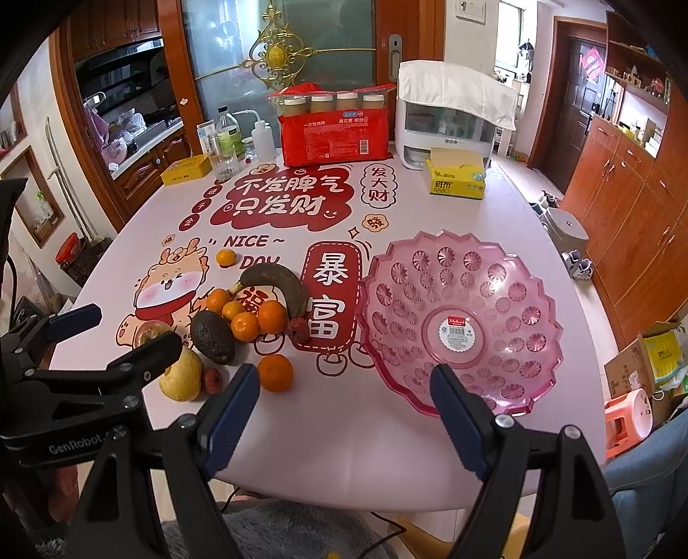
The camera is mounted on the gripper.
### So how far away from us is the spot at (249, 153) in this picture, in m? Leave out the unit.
0.707

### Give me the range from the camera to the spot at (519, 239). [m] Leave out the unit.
0.453

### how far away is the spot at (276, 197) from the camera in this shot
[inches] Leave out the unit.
22.0

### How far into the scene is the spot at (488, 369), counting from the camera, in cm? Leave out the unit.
29.3

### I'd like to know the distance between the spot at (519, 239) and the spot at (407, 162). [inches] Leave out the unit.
13.4

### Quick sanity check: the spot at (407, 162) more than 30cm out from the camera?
Yes.

